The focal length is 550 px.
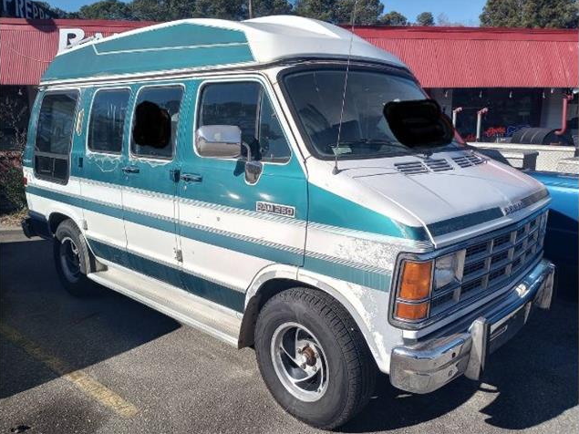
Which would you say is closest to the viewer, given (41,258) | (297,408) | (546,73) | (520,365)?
(297,408)

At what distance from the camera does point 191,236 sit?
4.21 meters

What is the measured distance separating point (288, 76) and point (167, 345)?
2579 millimetres

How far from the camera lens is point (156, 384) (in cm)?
413

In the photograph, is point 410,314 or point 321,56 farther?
point 321,56

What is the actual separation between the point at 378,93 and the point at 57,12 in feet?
108

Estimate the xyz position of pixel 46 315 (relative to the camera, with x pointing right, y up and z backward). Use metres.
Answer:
(-2.46, -1.00, -5.55)

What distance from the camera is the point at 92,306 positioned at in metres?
5.81

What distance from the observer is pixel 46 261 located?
7592 mm

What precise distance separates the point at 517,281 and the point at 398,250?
1.38m

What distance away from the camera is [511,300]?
11.9ft

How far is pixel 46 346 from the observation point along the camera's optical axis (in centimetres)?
484

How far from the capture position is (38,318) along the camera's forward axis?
18.0 feet

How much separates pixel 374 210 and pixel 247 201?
3.34 feet

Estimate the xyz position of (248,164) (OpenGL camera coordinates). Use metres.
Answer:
(-0.28, 0.35, -3.68)

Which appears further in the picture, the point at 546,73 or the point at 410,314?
the point at 546,73

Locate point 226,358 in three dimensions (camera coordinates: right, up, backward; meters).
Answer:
(-0.52, -1.18, -4.54)

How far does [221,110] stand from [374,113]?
3.69 feet

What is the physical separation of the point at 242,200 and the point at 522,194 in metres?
1.94

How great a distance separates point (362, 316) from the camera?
10.3 ft

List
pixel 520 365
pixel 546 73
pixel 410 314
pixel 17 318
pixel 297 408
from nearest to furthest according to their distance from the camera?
pixel 410 314, pixel 297 408, pixel 520 365, pixel 17 318, pixel 546 73

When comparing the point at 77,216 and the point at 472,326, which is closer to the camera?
the point at 472,326

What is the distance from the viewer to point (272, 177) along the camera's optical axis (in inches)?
140
